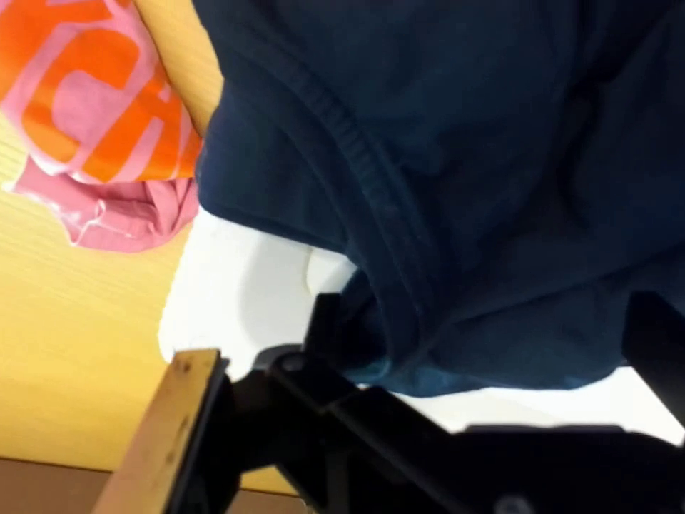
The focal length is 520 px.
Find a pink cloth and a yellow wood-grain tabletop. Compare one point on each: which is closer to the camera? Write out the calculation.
Pink cloth: pixel (79, 135), depth ≈ 25.7 cm
Yellow wood-grain tabletop: pixel (36, 342), depth ≈ 38.8 cm
Depths: 25.7 < 38.8
Closer to the camera: pink cloth
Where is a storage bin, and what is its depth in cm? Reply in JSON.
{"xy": [235, 286], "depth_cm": 20.2}
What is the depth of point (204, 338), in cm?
21.0
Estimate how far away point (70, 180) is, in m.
0.303
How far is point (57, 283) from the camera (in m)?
0.368
